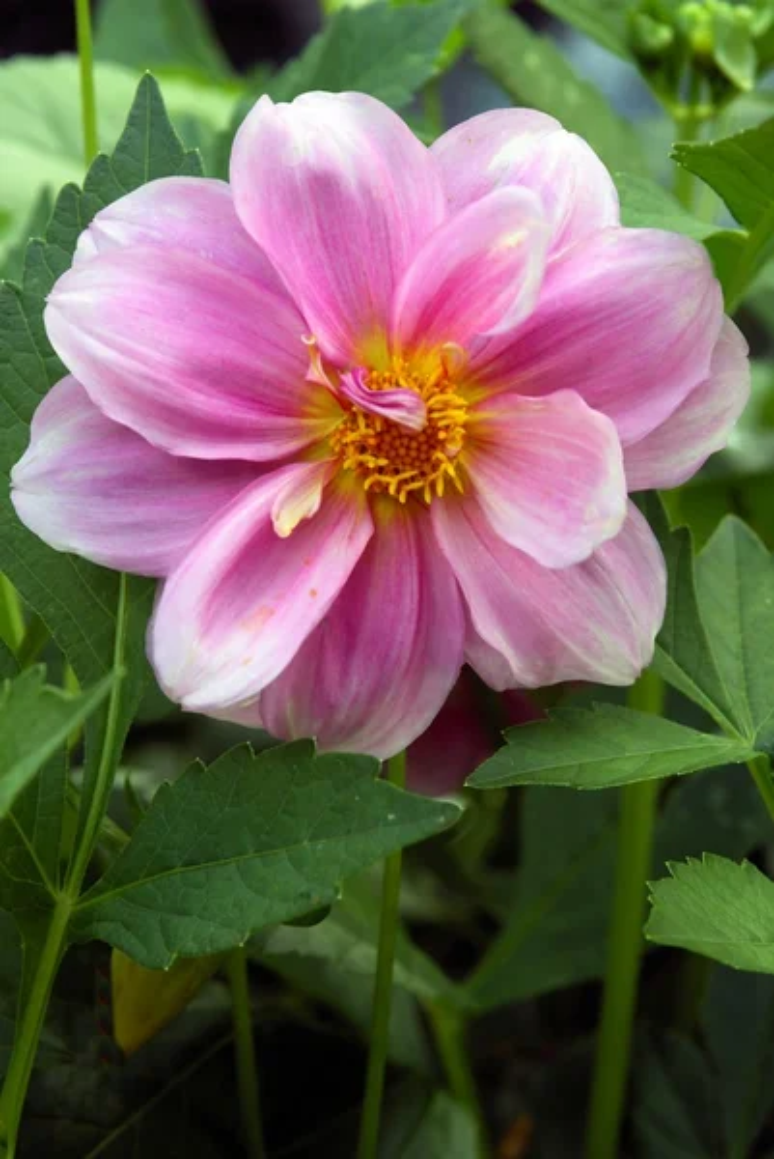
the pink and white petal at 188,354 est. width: 2.5 cm
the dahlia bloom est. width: 10.2 cm
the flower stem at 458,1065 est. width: 0.5 cm
